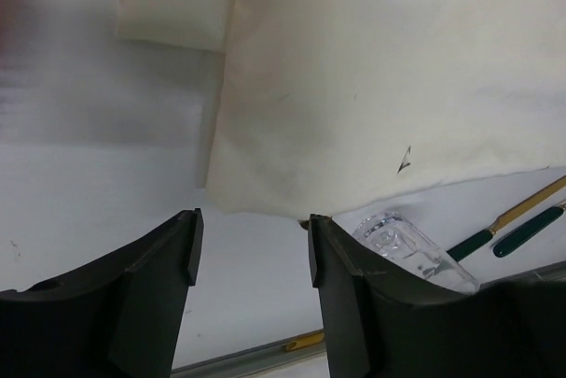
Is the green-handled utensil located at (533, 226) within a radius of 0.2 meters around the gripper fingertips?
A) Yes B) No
B
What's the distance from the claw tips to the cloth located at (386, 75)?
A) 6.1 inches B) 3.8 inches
B
